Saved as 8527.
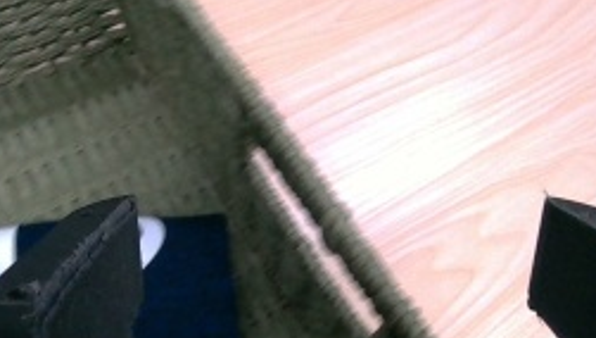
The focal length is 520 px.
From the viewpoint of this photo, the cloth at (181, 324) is 23 centimetres away.
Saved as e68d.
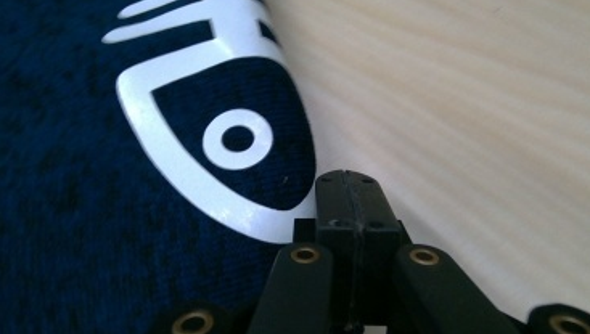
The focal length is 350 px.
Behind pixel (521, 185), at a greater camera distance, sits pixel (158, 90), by 3 centimetres.
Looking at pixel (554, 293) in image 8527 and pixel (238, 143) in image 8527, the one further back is pixel (238, 143) in image 8527.
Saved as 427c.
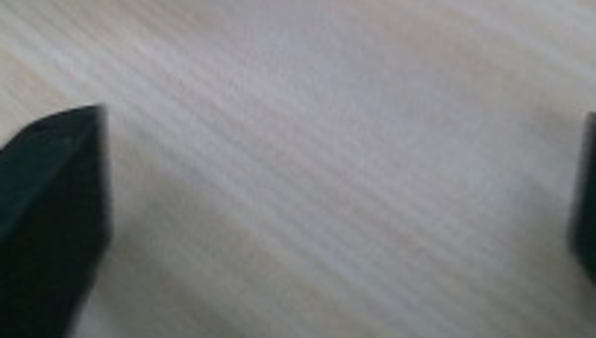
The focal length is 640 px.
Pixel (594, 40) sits 13 centimetres from the camera.
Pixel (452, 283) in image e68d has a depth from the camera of 6 centimetres.
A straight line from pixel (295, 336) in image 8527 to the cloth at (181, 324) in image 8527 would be 5 centimetres long.
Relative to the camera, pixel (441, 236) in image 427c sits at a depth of 11 centimetres.
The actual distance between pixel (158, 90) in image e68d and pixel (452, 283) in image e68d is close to 14 centimetres.
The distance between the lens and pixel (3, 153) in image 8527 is 27 centimetres.
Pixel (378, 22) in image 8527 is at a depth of 36 centimetres.
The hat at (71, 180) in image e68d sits 13 centimetres from the camera.
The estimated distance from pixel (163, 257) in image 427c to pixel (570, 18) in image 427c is 9 centimetres.
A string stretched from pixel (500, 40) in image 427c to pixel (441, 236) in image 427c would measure 4 centimetres.
